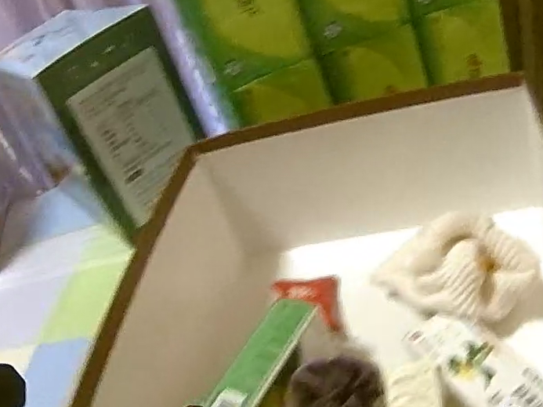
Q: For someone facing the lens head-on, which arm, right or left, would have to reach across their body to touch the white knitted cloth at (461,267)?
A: right
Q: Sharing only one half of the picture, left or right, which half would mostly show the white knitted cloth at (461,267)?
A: right
